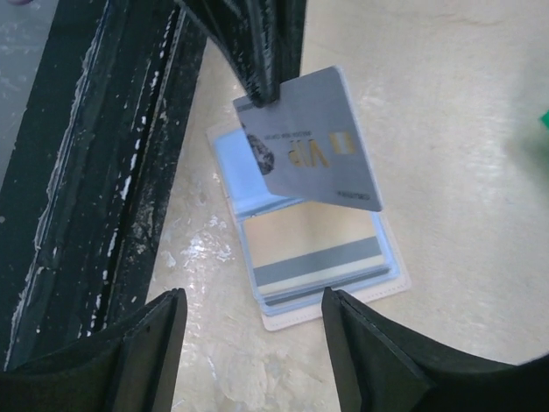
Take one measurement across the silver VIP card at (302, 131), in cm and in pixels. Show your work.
Actual span: about 5.2 cm
Opposite edges: (286, 82), (326, 202)
Span in the image = sqrt((326 - 286)^2 + (202 - 82)^2) = 126 px
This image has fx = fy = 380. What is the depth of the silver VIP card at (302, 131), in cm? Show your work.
Distance from the camera = focal length * actual span / span in the image = 380 * 5.2 / 126 = 15.7 cm
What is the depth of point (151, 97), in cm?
31.1
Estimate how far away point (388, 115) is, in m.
0.276
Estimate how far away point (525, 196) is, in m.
0.252
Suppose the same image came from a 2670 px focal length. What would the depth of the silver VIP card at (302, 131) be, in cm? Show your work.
Distance from the camera = focal length * actual span / span in the image = 2670 * 5.2 / 126 = 110.2 cm
